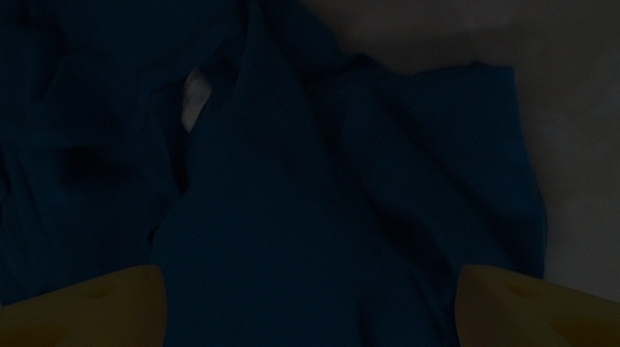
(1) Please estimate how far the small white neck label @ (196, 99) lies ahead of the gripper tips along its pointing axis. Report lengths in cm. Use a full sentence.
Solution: The along-axis distance from the fingertips to the small white neck label @ (196, 99) works out to 17.1 cm.
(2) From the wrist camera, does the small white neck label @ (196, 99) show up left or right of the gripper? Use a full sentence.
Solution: To center on the small white neck label @ (196, 99), the arm must translate left.
